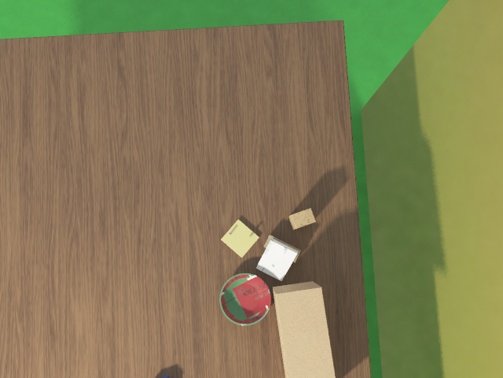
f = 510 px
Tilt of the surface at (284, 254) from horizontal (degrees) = 38
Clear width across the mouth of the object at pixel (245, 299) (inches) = 4.2
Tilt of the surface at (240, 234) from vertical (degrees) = 90
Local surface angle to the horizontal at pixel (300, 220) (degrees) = 0
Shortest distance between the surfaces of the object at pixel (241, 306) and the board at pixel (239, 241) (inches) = 1.6
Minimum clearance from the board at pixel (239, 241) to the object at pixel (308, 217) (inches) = 3.1
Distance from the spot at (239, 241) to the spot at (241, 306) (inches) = 5.7
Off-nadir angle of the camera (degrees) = 6
